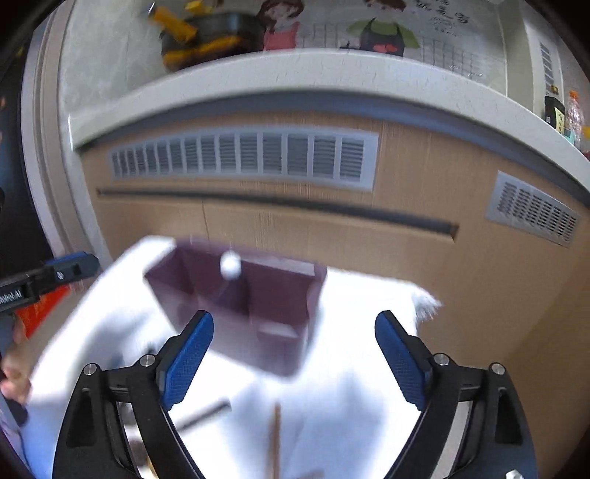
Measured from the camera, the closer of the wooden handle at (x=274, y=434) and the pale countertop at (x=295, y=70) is the wooden handle.
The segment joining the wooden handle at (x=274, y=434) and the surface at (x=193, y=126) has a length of 43.3 cm.
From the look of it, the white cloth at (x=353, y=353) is 24.9 cm from the camera.
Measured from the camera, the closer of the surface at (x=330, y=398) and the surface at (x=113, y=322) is the surface at (x=330, y=398).
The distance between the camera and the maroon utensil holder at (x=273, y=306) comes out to 25.9 cm.
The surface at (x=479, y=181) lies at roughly 23.2 cm from the camera.
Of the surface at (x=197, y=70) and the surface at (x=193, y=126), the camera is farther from the surface at (x=193, y=126).
